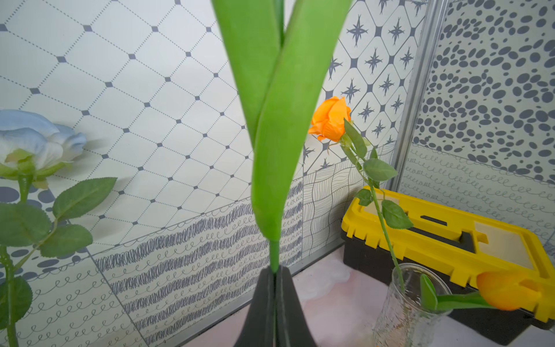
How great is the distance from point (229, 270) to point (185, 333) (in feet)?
0.537

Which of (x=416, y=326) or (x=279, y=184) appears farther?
(x=416, y=326)

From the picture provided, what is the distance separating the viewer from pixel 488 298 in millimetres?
198

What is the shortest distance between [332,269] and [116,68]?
61.3 cm

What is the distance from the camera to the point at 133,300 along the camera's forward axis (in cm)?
36.6

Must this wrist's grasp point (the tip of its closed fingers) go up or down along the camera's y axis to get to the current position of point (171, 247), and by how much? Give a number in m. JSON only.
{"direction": "down", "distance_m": 0.088}

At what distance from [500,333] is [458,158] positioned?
369 millimetres

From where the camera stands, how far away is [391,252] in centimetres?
31.9

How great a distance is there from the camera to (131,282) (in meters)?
0.351

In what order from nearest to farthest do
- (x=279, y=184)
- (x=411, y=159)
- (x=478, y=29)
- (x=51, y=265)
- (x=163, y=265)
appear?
1. (x=279, y=184)
2. (x=51, y=265)
3. (x=163, y=265)
4. (x=478, y=29)
5. (x=411, y=159)

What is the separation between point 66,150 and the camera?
0.210 m

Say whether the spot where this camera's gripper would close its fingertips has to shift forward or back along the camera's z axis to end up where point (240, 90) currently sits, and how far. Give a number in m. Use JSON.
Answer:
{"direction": "back", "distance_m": 0.030}

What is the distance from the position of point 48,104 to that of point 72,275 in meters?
0.241

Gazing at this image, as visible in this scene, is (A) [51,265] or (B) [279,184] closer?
(B) [279,184]

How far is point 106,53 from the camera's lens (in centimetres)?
23.4

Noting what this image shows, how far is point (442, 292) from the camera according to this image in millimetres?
297

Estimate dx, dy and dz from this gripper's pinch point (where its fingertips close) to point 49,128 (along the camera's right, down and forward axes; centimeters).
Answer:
(-22.7, -8.8, 10.1)

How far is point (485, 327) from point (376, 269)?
206 millimetres

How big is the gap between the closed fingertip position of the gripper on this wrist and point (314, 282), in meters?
0.499

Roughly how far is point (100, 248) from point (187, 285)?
0.182 metres

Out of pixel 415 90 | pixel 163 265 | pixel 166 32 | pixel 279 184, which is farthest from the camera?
pixel 415 90

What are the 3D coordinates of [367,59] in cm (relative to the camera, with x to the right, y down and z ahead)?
(21.5, -23.7, 45.0)

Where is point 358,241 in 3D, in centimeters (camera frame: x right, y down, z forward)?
(20.3, 16.4, 47.1)

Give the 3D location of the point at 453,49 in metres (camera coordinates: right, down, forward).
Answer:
(0.450, -0.282, 0.487)

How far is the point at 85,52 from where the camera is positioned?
22.6 centimetres

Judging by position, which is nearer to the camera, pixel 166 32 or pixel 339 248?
pixel 166 32

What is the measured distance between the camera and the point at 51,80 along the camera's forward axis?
8.66 inches
